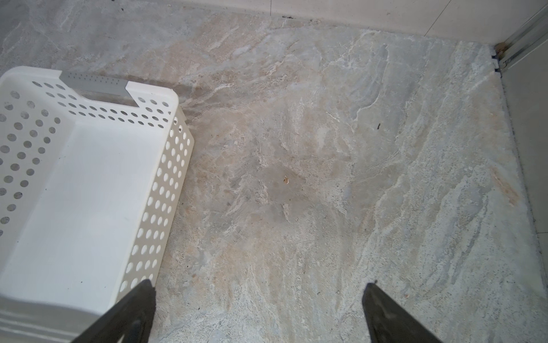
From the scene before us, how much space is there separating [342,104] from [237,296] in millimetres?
304

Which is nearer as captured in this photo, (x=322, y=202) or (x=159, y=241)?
(x=159, y=241)

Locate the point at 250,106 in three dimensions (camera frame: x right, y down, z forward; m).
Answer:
(-0.030, -0.107, 0.315)

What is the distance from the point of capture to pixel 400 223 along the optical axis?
260 mm

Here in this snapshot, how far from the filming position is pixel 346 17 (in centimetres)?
36.9

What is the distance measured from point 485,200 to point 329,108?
9.84 inches

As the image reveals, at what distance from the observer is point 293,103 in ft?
1.039

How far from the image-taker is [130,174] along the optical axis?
27.9cm

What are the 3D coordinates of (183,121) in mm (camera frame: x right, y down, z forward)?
(-107, -65, 241)

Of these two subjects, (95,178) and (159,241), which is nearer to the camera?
(159,241)

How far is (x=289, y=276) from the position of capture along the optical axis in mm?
241

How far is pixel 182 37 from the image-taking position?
360 mm

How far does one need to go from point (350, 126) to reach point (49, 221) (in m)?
0.449

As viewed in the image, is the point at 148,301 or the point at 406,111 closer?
the point at 148,301

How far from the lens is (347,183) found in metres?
0.276

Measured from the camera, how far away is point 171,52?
0.349 meters

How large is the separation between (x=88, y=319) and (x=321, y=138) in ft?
1.217

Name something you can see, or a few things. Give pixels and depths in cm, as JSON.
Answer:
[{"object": "white bin", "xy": [88, 193], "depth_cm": 27.1}]
